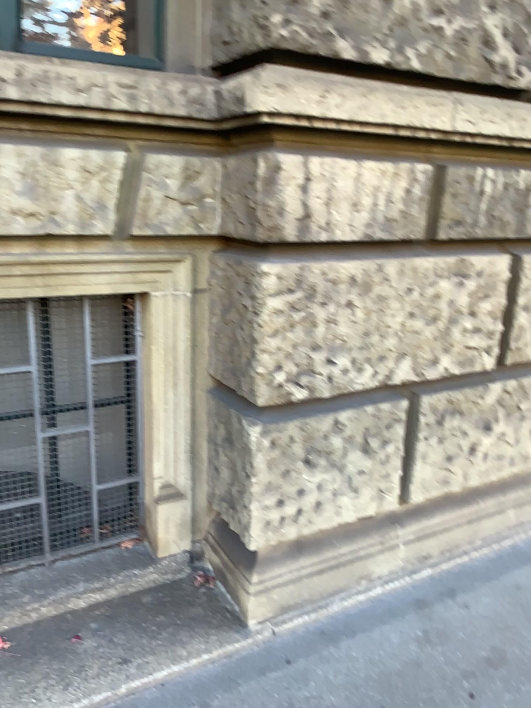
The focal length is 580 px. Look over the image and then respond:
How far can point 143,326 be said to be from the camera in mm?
2012

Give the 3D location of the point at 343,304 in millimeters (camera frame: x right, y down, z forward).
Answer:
(251, -134, 1863)

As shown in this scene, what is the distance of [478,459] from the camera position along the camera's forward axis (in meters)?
2.41

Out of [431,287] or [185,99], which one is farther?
[431,287]

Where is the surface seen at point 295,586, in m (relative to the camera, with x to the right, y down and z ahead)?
(0.11, 0.86, 2.08)

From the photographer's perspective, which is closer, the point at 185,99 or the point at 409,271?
the point at 185,99

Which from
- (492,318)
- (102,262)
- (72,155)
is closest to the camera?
(72,155)

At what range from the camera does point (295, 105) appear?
1621 mm

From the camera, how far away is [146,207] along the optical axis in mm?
1803

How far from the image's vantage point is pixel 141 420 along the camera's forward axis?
214 cm

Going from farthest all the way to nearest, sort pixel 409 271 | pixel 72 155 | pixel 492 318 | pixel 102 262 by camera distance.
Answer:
pixel 492 318 → pixel 409 271 → pixel 102 262 → pixel 72 155

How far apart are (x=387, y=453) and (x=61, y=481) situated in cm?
119

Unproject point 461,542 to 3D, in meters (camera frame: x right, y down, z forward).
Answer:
(0.84, 0.83, 2.47)

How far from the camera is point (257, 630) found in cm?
202

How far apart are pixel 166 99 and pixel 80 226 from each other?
17.7 inches

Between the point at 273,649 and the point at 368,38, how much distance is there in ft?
6.45

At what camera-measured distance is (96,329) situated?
6.66 ft

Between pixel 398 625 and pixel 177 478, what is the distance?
37.9 inches

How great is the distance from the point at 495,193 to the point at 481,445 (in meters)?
1.00

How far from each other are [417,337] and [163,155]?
3.44 ft

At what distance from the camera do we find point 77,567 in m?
2.12

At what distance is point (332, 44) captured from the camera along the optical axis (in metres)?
1.71

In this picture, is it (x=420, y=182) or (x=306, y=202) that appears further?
(x=420, y=182)
